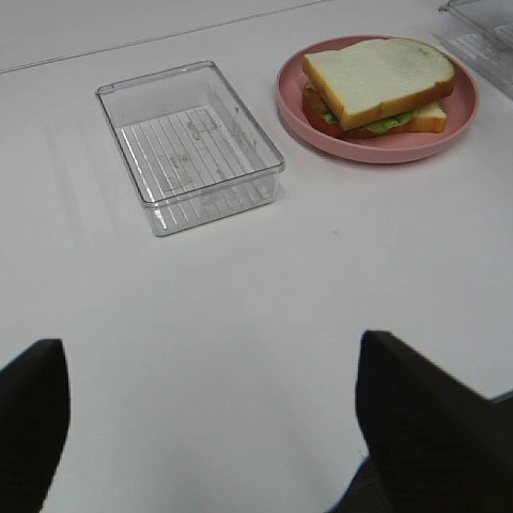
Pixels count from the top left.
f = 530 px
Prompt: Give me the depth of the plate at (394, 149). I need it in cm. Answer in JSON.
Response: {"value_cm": 50.3}

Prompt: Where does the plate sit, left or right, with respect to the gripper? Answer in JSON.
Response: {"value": "right"}

